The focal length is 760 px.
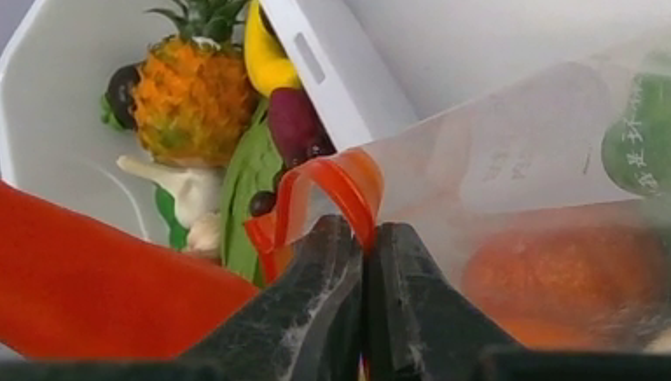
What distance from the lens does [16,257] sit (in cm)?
15.4

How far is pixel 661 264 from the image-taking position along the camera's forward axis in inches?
13.64

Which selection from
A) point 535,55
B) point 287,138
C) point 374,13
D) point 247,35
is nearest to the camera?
point 535,55

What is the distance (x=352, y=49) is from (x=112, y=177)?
0.35m

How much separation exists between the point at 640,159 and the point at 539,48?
0.13 metres

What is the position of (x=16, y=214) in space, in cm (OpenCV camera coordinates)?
(-6.5, 0.5, 15.8)

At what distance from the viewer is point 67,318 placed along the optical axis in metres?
0.16

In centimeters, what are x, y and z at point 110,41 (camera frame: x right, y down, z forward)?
(-20.5, -13.8, 69.7)

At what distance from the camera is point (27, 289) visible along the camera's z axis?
0.505ft

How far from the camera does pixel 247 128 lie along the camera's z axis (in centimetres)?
61.6

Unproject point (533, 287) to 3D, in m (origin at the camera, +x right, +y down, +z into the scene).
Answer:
(0.089, 0.043, 0.334)

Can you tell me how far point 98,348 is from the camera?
6.24 inches

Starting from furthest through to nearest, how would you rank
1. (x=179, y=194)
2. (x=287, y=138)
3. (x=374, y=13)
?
(x=179, y=194) → (x=374, y=13) → (x=287, y=138)

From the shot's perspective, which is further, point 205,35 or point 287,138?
point 205,35

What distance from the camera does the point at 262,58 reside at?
0.59 m

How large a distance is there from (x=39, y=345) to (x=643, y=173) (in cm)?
30.1

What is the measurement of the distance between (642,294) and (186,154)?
38.1 centimetres

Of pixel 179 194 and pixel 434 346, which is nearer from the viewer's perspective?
pixel 434 346

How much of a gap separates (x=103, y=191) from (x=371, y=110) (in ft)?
1.29

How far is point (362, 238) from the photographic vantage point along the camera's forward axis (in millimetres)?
138

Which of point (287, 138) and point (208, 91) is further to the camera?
point (208, 91)

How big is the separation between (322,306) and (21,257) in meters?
0.08

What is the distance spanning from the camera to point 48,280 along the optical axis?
0.16 metres
